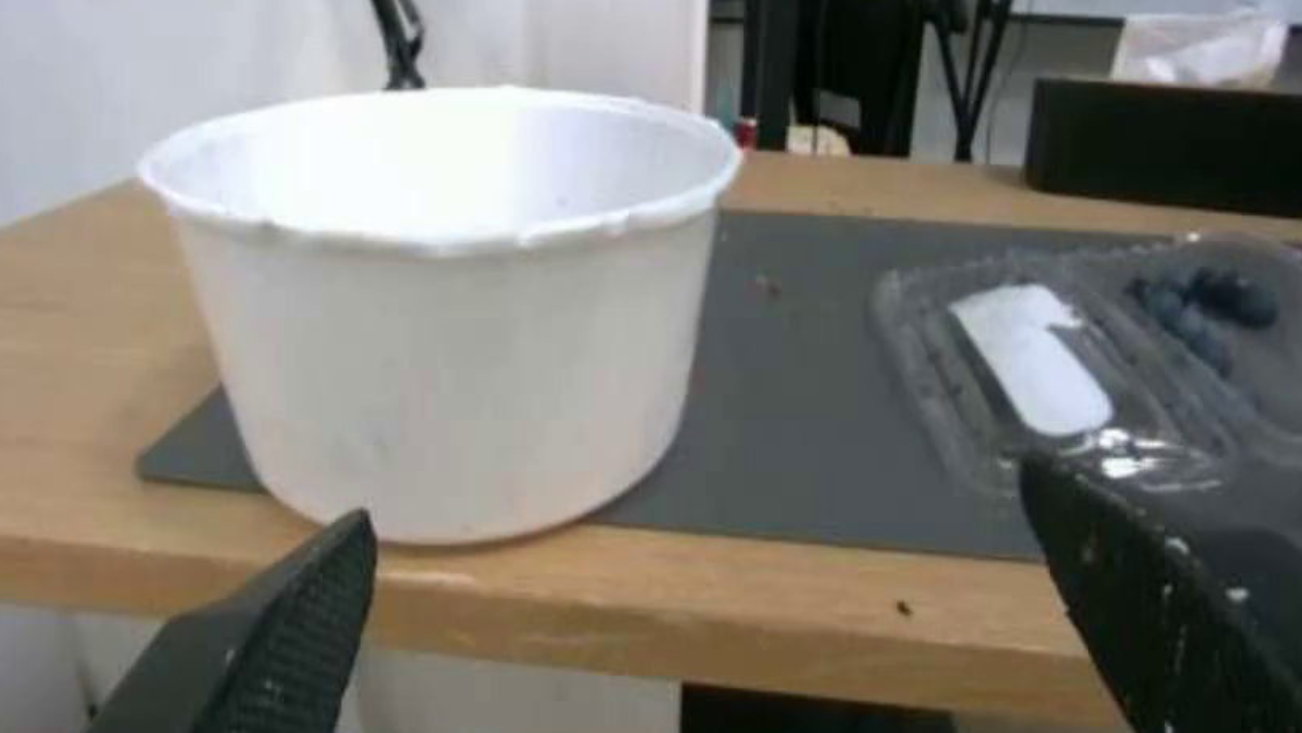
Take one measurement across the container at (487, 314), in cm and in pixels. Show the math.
Actual size ≈ 16.7 cm
Edge pixels: (206, 321), (699, 310)
Size in the image = √((699 - 206)² + (321 - 310)²) = 493 px
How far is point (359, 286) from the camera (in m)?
0.21
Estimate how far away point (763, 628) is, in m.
0.25
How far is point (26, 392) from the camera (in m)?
0.35
